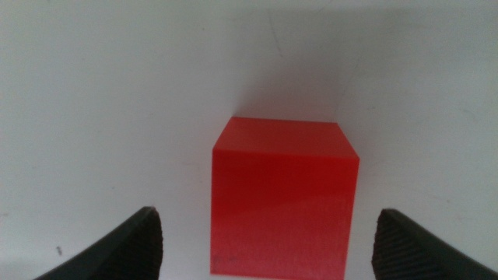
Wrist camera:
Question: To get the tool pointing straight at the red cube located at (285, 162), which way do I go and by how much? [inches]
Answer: The move is 0.2 inches right and 0.8 inches up.

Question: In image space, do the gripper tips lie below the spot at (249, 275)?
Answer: No.

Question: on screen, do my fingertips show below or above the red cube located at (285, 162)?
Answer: In the picture, the fingertips are below the red cube located at (285, 162).

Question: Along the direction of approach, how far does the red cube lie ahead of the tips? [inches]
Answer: Roughly 0.4 inches.

